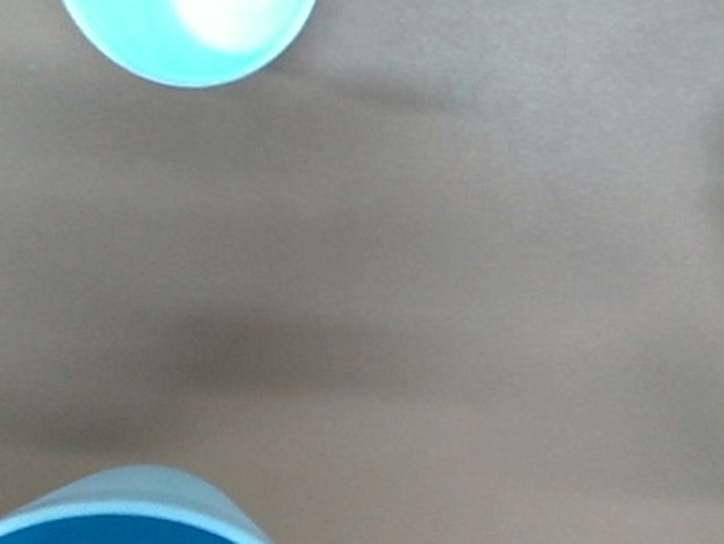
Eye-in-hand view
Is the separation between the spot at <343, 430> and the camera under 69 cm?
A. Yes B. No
A
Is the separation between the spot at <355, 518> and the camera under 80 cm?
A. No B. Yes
B
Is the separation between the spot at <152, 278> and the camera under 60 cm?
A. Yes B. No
A
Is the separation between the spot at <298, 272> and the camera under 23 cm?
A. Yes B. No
B
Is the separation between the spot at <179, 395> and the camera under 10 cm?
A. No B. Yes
A
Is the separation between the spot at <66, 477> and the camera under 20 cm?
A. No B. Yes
A
